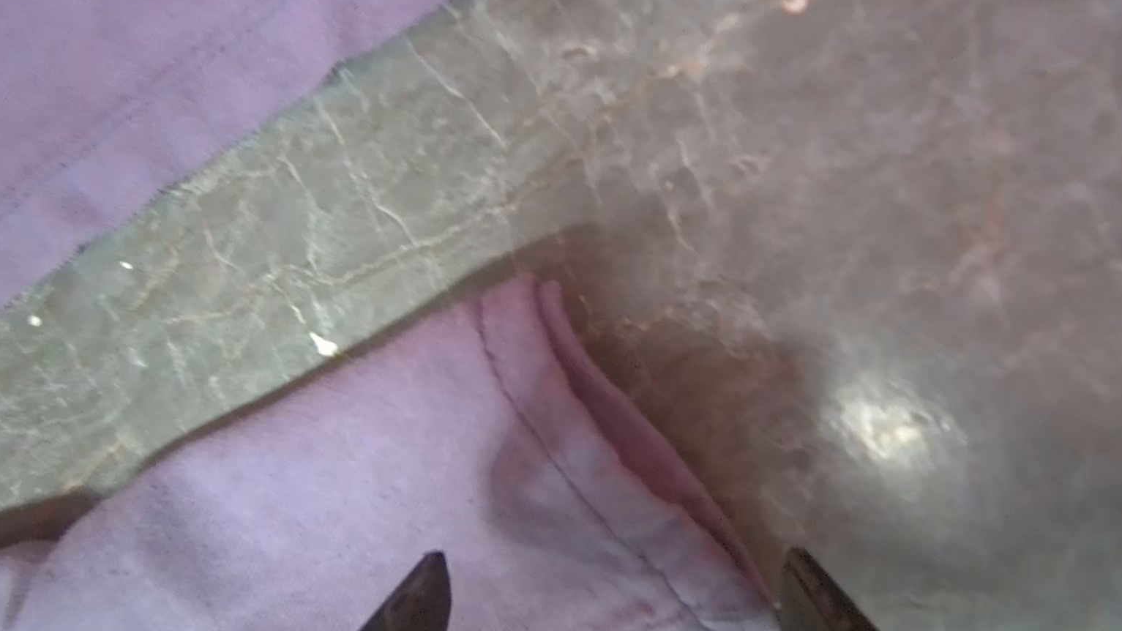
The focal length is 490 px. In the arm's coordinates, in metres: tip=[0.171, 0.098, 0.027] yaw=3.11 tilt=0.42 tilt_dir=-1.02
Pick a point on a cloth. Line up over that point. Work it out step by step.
Cloth: pixel (132, 11)
Going straight down, the gripper lands at: (616, 550)
Gap right in the image ≈ -0.121 m
Gap up in the image ≈ 0.113 m
Image right, in the arm's axes = (cos(yaw), sin(yaw)) = (cos(3.11), sin(3.11)) = (-1.000, 0.032)
Image up, in the arm's axes = (-sin(yaw), cos(yaw)) = (-0.032, -1.000)
Move = gap right × image right + gap up × image up = -0.121 × (-1.000, 0.032) + 0.113 × (-0.032, -1.000) = (0.117, -0.117) m
New position = tip + move = (0.171, 0.098) + (0.117, -0.117) = (0.288, -0.019) m
Distance to move = √(0.117² + (-0.117)²) = 0.165 m
Lined up before moving (within 0.02 m)? 0.165 ≥ 0.02, so no
